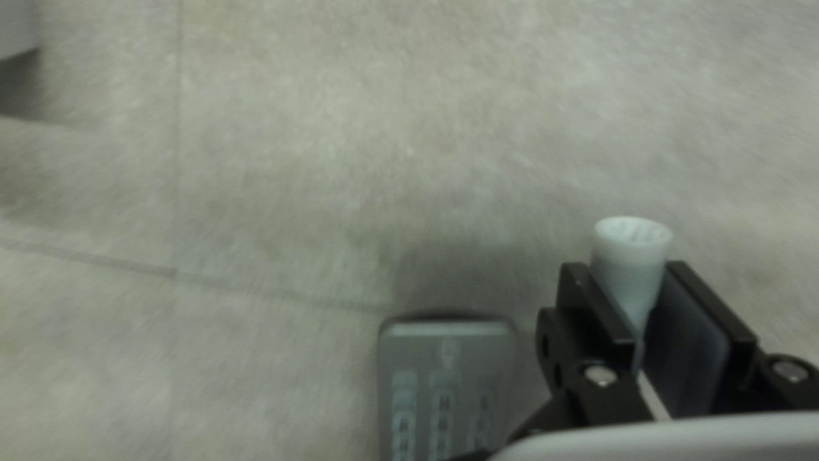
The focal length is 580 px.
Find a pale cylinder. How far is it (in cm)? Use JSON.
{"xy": [630, 243], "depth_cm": 14.2}
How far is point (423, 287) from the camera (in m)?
0.207
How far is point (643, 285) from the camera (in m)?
0.146
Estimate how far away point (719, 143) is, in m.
0.181
